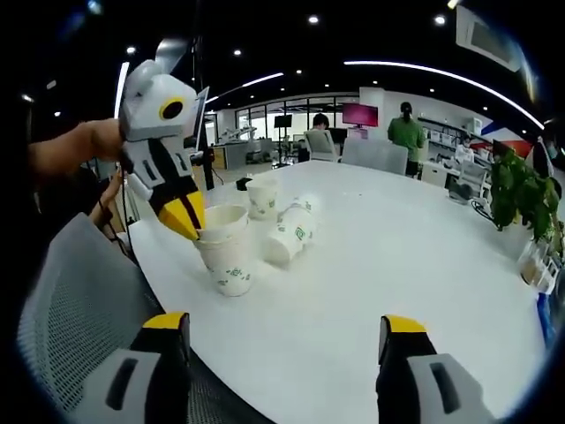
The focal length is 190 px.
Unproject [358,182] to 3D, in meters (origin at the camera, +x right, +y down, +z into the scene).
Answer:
(0.329, -0.185, 0.747)

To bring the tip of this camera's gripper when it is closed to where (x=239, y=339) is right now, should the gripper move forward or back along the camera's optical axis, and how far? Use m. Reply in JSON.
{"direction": "forward", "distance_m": 0.048}

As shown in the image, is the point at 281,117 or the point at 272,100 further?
the point at 272,100

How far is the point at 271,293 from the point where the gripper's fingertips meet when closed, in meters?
0.122

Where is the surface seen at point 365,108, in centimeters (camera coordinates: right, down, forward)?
(130.6, -186.2, 232.7)

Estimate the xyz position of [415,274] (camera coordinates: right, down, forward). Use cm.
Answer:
(22.3, 8.3, 24.8)

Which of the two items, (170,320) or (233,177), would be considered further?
(233,177)

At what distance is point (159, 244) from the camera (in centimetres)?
35.3

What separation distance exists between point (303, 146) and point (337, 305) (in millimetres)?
4626

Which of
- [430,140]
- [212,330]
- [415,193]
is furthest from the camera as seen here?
[430,140]

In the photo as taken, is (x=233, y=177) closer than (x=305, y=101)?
Yes

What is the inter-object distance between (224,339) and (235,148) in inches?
189.33

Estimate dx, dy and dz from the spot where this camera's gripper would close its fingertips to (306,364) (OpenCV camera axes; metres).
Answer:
(0.013, 0.086, 0.021)

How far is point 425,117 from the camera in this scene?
299.2cm

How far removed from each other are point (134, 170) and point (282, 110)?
5.915m

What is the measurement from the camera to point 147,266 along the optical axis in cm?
28.3

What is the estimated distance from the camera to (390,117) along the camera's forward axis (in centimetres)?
347.5

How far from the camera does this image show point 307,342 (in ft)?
0.568

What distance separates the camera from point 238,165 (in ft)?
15.080

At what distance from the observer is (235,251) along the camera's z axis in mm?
204

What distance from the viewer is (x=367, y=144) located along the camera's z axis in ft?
3.455

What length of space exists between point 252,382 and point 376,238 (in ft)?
1.107

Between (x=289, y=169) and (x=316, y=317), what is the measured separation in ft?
2.905

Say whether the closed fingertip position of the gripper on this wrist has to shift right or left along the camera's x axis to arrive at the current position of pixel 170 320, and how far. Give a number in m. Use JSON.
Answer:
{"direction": "left", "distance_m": 0.073}

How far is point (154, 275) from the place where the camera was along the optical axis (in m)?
0.262

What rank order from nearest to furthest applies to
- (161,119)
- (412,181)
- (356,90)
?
(161,119) < (412,181) < (356,90)

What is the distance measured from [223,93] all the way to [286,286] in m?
5.609
